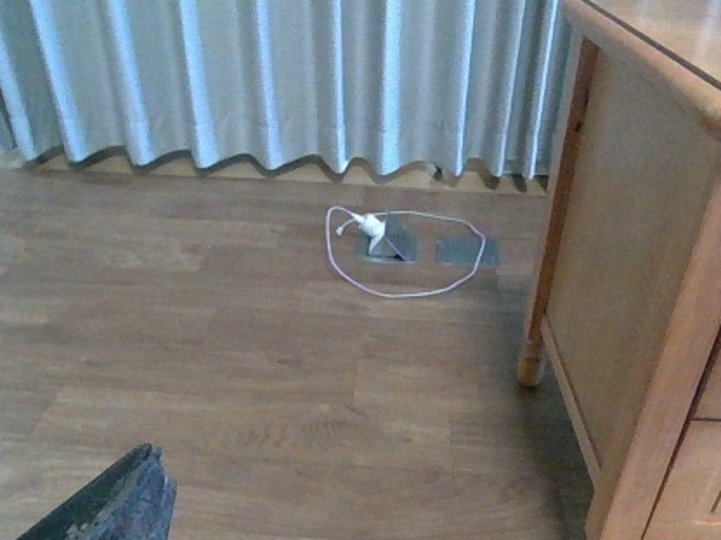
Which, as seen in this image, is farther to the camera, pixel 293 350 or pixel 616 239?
pixel 293 350

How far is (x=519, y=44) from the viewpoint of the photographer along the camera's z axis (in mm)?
1475

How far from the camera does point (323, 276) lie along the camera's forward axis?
126.8 cm

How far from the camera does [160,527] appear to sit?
9.6 centimetres

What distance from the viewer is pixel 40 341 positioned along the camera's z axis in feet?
3.490

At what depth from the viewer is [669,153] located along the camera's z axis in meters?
0.492

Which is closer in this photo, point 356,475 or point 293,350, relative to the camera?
point 356,475

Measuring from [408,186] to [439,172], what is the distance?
85 millimetres

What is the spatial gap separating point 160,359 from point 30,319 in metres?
0.252

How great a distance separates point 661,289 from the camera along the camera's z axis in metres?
0.492

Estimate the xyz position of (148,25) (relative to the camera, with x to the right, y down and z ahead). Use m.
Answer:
(-0.444, -0.511, 1.508)

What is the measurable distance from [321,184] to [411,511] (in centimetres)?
100.1

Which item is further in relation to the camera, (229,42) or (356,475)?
(229,42)

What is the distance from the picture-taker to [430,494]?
31.71 inches

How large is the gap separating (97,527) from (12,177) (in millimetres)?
1746

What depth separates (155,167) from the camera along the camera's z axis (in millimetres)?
1706

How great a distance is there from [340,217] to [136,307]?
19.90 inches

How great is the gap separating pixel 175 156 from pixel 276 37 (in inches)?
16.01

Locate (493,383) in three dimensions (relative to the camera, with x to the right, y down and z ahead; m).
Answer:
(0.195, 0.167, 1.002)

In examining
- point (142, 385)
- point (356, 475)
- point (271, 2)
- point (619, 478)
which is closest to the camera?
point (619, 478)

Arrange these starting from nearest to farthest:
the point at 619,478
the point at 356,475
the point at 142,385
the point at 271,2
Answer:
the point at 619,478, the point at 356,475, the point at 142,385, the point at 271,2

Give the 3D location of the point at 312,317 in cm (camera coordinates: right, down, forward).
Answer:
(-7.8, 8.0, 114.7)

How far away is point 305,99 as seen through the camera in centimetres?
158.8
